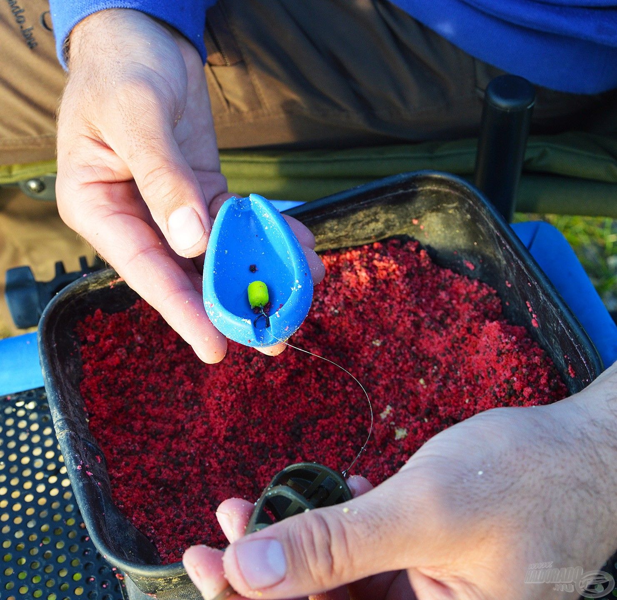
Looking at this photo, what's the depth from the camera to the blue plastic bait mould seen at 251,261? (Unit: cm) 45.7
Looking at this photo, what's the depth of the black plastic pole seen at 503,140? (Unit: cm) 53.3
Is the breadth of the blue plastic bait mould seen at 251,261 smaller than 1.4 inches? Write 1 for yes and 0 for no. 0
